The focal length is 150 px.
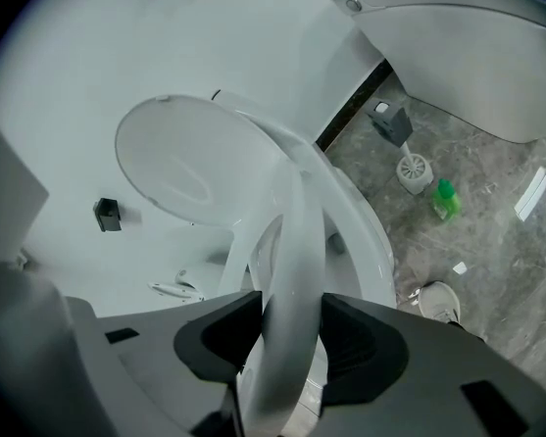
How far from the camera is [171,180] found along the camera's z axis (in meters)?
0.362

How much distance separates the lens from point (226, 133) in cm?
29.6

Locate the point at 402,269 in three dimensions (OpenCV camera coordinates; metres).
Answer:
(0.429, 0.172, 0.373)

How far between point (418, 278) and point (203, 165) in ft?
2.333

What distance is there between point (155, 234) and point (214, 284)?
53.1cm

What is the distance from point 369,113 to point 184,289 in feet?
3.927

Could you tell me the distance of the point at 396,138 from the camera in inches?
8.21

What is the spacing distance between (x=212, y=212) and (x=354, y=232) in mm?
389

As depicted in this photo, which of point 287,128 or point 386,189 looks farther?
point 386,189

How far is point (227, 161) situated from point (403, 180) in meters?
0.518

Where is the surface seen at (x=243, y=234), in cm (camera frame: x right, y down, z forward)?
(-8.8, 4.8, 44.2)

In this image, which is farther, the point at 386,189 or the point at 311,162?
the point at 386,189

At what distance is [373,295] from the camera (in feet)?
0.518

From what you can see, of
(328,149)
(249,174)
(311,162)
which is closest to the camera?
(311,162)

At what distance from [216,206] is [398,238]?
1.977 ft

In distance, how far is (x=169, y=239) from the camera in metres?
0.970

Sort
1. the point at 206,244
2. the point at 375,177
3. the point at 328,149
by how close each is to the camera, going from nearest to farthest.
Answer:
the point at 375,177
the point at 328,149
the point at 206,244

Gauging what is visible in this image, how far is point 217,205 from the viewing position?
0.426 meters

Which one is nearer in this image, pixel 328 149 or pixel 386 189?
pixel 386 189

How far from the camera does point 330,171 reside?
0.251 meters

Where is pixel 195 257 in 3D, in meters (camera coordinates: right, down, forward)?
(-0.685, 0.334, 1.227)

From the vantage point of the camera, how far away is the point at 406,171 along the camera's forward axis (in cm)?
34.1

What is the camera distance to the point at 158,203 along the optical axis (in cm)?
39.6
